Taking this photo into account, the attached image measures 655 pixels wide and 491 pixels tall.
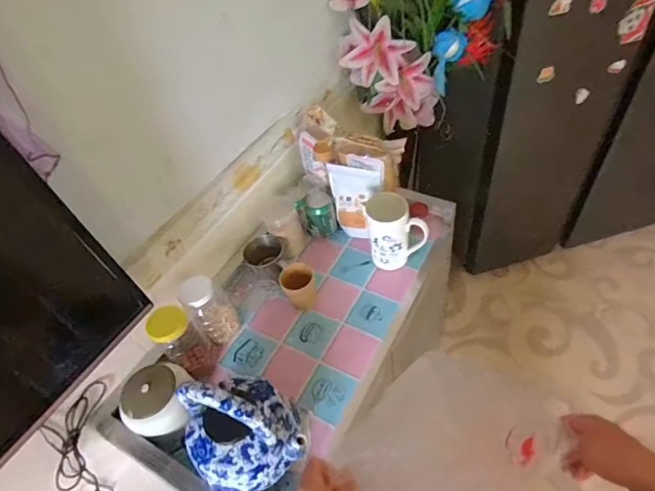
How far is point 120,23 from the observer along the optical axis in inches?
28.44

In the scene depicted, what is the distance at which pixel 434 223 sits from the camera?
1.014m

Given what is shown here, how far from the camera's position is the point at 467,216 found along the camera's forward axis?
146.3 centimetres

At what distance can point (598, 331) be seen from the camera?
1444 millimetres

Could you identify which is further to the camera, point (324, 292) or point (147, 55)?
point (324, 292)

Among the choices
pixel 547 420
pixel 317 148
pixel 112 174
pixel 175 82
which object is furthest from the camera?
pixel 547 420

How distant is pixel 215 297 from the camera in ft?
2.910

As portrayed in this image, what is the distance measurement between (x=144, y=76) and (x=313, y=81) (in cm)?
41.9

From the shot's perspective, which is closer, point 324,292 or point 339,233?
point 339,233

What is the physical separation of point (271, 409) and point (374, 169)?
1.749 ft

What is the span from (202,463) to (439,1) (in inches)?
44.17

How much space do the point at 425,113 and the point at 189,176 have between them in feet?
2.358

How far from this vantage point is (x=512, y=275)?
60.85 inches

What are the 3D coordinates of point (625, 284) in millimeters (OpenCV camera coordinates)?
(1224, 159, 1558)

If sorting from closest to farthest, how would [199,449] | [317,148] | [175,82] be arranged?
[199,449]
[175,82]
[317,148]

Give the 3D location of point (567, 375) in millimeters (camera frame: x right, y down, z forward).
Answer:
(865, 470, 1387)

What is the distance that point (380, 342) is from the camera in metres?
0.856

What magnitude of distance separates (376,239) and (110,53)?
588 millimetres

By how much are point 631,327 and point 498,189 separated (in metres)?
0.742

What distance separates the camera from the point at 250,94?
93.8 cm

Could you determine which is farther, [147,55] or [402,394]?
[402,394]

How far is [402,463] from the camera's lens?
4.062 feet

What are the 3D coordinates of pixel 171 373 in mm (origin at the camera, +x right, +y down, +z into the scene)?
(-283, 235, 772)
